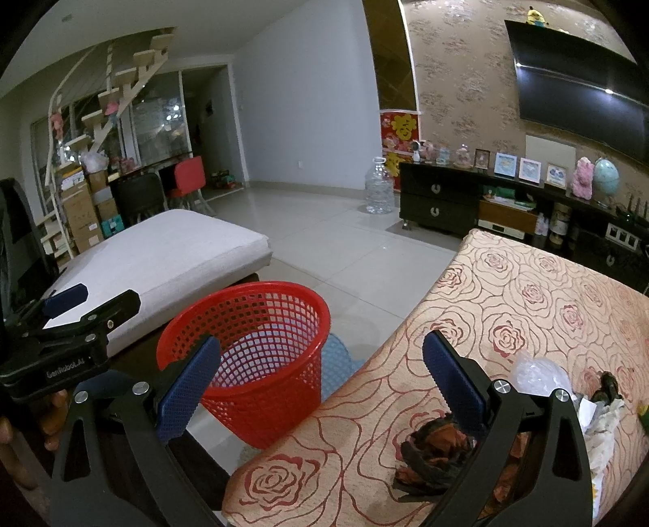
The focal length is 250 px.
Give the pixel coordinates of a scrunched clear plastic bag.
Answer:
(536, 375)

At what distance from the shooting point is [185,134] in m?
2.77

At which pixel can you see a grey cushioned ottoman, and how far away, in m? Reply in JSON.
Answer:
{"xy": [162, 260], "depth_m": 0.544}

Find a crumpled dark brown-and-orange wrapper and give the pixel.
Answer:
[434,458]

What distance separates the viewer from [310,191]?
268.5 cm

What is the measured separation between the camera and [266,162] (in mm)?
3092

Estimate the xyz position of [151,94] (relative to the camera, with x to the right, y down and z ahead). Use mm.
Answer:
(-2326, -2346, 2181)

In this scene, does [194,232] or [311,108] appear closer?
[194,232]

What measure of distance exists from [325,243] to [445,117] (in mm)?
1248

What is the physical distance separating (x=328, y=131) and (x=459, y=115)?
1.27 m

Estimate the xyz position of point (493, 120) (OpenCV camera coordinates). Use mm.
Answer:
(1114, -960, 1140)

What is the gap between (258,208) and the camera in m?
2.46

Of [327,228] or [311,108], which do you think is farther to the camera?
[311,108]

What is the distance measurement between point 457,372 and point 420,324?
0.883 ft

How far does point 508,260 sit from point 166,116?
12.598 ft

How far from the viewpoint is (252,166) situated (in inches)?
133.60

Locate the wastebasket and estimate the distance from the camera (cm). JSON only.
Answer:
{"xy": [252, 357], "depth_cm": 38.8}

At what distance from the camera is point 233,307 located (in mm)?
359

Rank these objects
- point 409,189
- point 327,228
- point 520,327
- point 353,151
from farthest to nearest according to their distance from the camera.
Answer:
point 353,151 > point 327,228 > point 409,189 > point 520,327

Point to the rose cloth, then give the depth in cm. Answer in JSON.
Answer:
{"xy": [507, 308], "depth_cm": 31.8}

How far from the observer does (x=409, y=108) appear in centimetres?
151.2

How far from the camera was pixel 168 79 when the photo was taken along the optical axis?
222.0 centimetres
